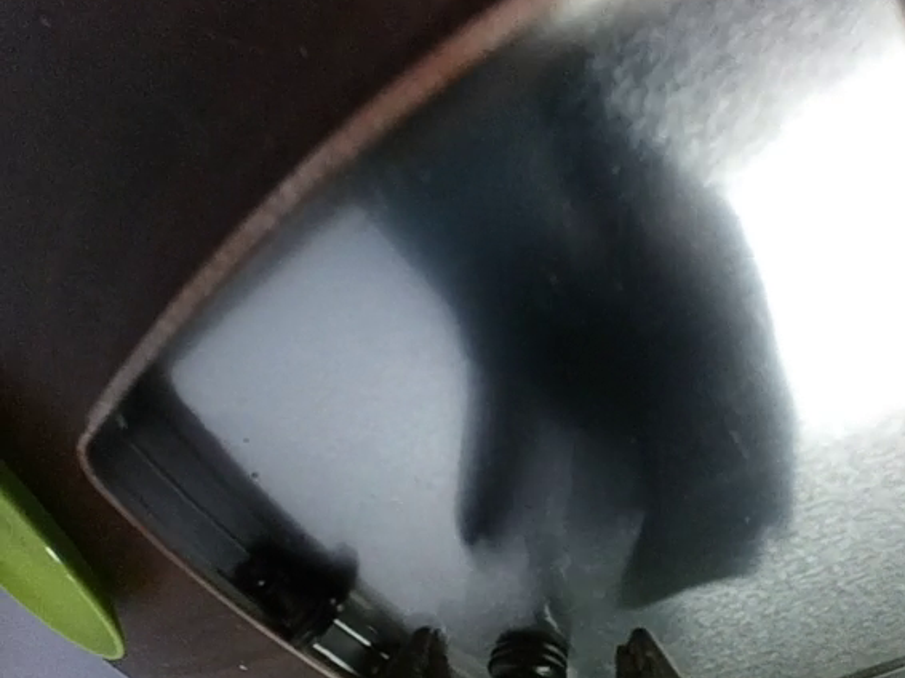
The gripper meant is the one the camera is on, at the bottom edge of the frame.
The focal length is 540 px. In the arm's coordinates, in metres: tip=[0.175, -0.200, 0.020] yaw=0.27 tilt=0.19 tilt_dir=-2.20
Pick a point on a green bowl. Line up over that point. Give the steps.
Green bowl: at (80, 611)
Spot straight below the gripper: (541, 600)
Offset right in the picture ≈ -0.205 m
Offset up in the picture ≈ -0.083 m
Picture right, in the arm's axes = (cos(yaw), sin(yaw)) = (cos(0.27), sin(0.27)) = (0.964, 0.267)
Picture up, in the arm's axes = (-sin(yaw), cos(yaw)) = (-0.267, 0.964)
Move = offset right × picture right + offset up × picture up = -0.205 × (0.964, 0.267) + (-0.083) × (-0.267, 0.964) = (-0.175, -0.135) m
Target = tip + move = (0.175, -0.200) + (-0.175, -0.135) = (0.000, -0.335) m
Length of the move = √((-0.175)² + (-0.135)²) = 0.221 m
Lined up to begin with (within 0.02 m)? 0.221 ≥ 0.02, so no
